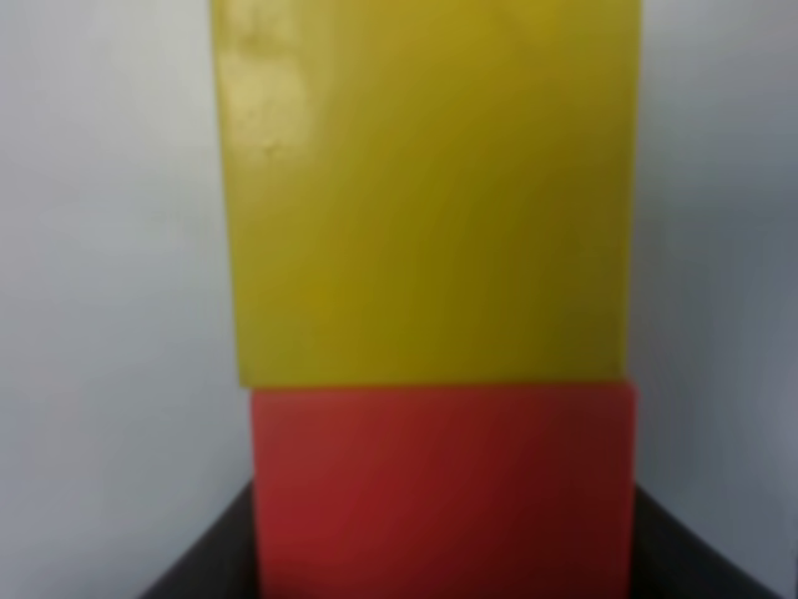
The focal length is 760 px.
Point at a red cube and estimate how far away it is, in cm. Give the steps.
Position in the image: (443, 479)
Opposite edges: (254, 491), (631, 491)
Span in pixels = 631 - 254 = 377 px
Physical span ≈ 4.0 cm
Distance from the camera = focal length · physical span / span in pixels = 760 · 4.0 / 377 = 8.1 cm
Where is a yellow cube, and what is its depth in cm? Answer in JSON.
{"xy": [430, 187], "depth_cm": 7.4}
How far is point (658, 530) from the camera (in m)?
0.092
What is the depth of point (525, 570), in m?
0.083
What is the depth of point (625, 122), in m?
0.074
